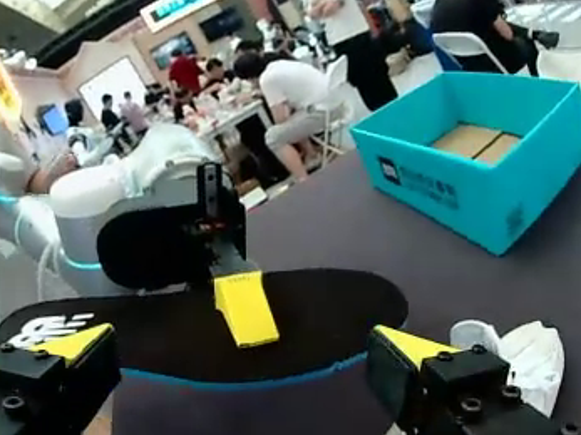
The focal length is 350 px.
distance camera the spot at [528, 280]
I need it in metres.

0.377

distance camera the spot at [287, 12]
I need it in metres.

5.646

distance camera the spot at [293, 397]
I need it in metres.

0.408

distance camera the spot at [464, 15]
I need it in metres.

1.593

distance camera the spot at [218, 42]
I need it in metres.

5.879

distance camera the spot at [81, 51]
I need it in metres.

5.523

